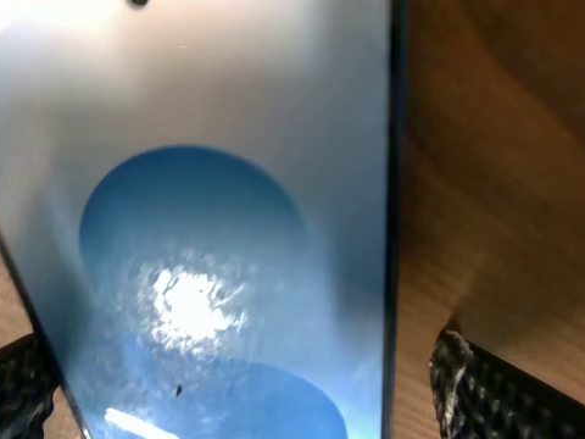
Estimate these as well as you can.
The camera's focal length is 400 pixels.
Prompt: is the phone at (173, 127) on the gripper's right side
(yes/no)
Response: no

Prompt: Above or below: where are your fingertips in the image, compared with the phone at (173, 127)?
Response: below

